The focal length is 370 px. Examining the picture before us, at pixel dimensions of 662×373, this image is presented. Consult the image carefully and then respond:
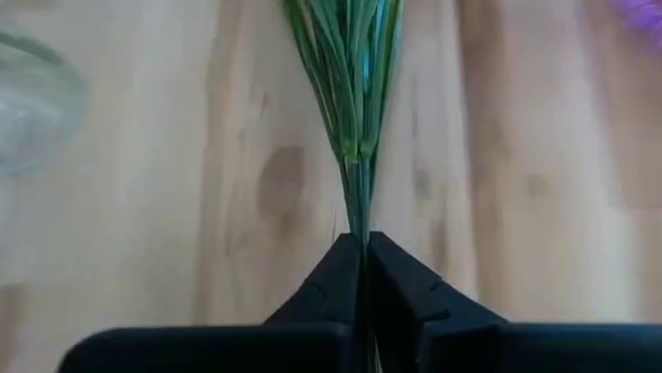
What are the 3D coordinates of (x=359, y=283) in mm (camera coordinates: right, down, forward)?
(6, 21, 78)

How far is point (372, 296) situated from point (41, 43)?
0.19m

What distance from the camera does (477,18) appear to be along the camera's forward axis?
5.47 inches

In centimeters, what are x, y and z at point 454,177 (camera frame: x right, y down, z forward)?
(4.2, -0.3, 12.5)

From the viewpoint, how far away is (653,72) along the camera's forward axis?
4.86 inches

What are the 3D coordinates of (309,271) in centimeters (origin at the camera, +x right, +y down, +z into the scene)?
(-0.7, 2.8, 12.4)

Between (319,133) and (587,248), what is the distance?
0.313 ft

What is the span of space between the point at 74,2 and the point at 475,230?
0.676 ft

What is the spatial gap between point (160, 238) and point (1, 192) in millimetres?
78

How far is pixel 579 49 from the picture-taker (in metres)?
0.13

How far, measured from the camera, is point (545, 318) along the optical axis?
10.9 cm

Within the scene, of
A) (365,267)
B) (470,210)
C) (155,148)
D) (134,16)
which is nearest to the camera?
(365,267)

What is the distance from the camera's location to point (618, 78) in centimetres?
12.5

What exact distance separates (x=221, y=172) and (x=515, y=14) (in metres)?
0.13

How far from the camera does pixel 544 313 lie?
0.360ft

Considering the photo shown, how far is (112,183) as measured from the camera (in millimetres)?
144

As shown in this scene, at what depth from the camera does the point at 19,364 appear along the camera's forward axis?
131 millimetres

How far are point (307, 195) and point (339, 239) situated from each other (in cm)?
3.4

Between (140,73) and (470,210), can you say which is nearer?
(470,210)

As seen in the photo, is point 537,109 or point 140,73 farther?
point 140,73

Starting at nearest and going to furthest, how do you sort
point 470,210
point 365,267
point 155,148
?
point 365,267 < point 470,210 < point 155,148

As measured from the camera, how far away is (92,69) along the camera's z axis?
16.1 centimetres

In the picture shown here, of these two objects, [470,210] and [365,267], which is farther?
[470,210]
